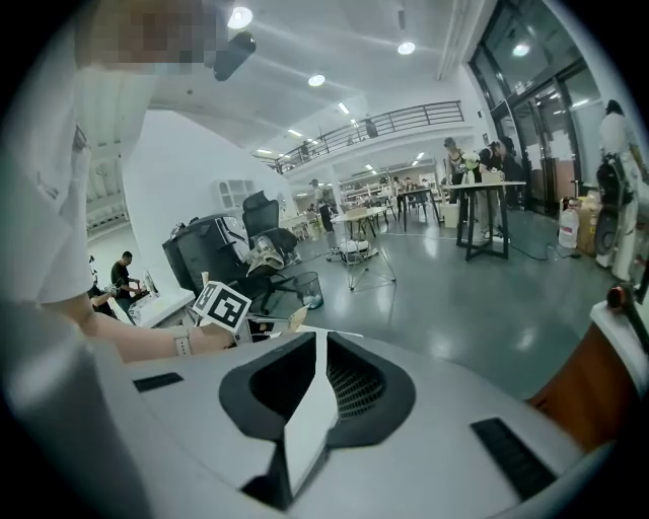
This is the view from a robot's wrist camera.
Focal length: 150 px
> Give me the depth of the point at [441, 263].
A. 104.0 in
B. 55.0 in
B.
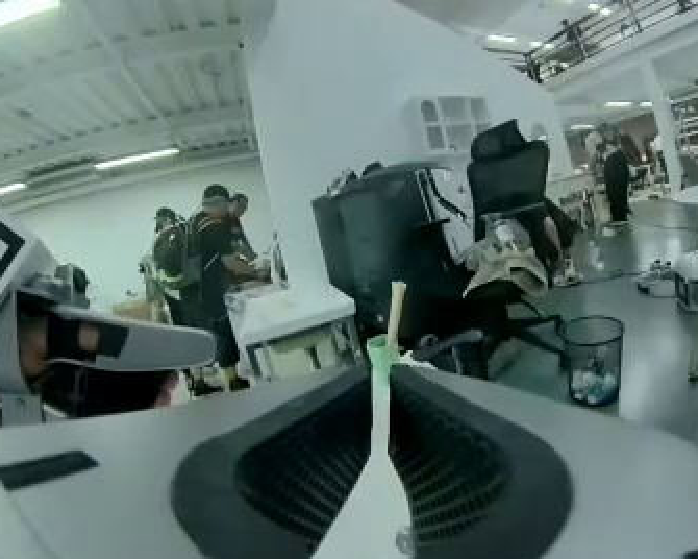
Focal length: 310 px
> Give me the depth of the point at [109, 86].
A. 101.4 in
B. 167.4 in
A.
